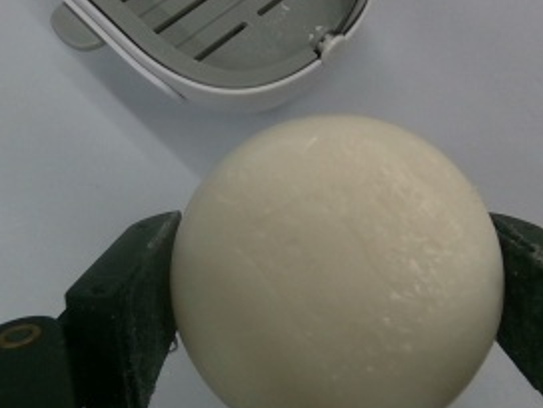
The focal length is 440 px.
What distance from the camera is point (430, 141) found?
0.170m

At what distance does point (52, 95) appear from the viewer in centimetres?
19.1

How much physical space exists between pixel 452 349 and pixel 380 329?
1.3 centimetres

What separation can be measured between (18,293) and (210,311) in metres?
0.137

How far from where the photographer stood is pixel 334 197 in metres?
0.076

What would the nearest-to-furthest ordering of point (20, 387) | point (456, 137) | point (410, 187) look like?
point (20, 387), point (410, 187), point (456, 137)

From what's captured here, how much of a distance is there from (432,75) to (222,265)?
13.6 centimetres

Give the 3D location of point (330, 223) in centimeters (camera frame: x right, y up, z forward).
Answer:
(1.0, -0.3, 7.5)

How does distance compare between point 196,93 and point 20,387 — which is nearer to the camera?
point 20,387

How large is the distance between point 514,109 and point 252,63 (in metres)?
0.106

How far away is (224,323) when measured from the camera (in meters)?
0.078

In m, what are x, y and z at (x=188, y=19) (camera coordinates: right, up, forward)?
(-0.034, 0.076, 0.184)

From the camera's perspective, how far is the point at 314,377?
7.3 centimetres

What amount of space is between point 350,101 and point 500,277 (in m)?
0.112

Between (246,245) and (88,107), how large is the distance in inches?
5.54

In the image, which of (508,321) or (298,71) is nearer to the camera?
(508,321)

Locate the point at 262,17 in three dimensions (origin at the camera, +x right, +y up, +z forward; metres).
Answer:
(-0.003, 0.076, 0.180)

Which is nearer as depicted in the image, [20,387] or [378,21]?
[20,387]

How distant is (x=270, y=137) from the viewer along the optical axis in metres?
0.082

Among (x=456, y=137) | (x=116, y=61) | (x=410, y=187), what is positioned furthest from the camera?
(x=116, y=61)

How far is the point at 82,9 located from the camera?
0.184m

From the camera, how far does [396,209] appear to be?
75 millimetres

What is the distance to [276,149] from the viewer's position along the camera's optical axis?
8.0 cm
